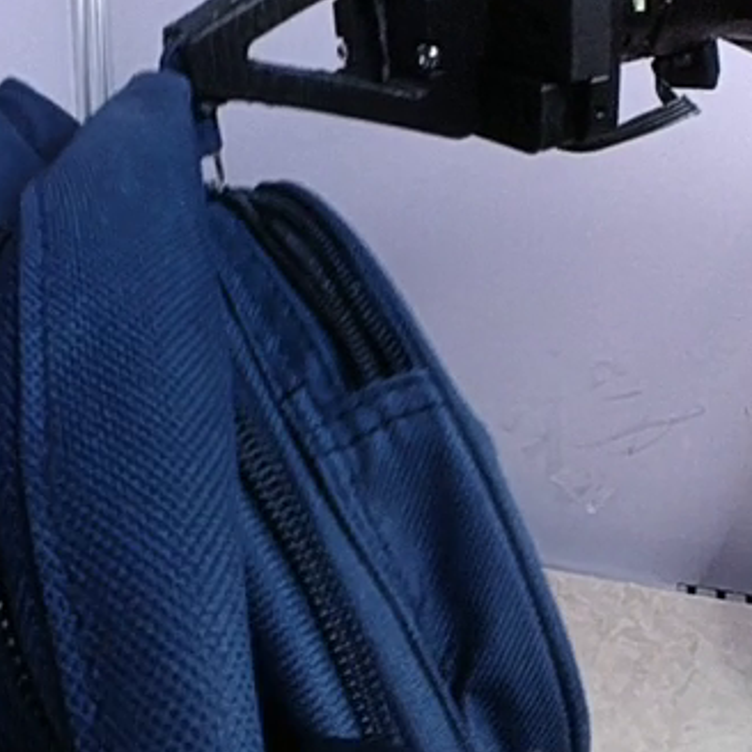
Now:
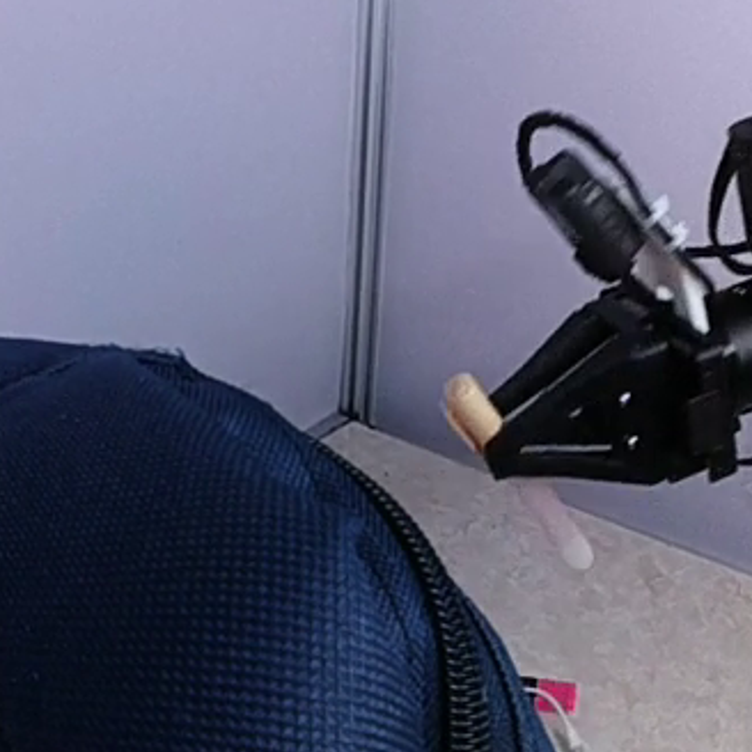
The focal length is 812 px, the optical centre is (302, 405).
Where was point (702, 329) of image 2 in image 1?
moved
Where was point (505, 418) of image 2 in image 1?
moved
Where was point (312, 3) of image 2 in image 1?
[17, 34]
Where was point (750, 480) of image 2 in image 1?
[554, 470]
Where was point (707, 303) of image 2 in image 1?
moved
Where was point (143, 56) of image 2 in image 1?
out of view
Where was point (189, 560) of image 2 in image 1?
on the gripper
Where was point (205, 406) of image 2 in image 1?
on the gripper
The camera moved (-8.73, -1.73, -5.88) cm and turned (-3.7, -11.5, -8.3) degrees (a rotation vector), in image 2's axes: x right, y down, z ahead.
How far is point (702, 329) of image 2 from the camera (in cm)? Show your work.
Same point in image 1: it moved, so can't triangulate
Depth by eye ≈ 31.2 cm
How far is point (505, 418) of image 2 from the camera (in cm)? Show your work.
Same point in image 1: it moved, so can't triangulate
Depth by eye ≈ 35.1 cm
